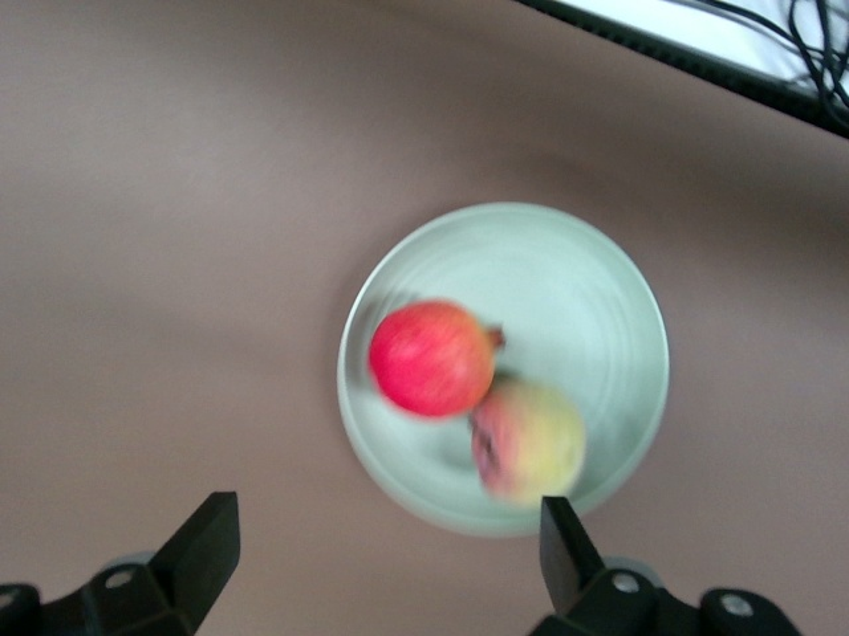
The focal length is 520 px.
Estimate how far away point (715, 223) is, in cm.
36.9
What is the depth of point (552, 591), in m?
0.132
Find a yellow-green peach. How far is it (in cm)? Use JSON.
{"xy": [531, 437], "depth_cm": 31.2}
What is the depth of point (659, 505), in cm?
39.4
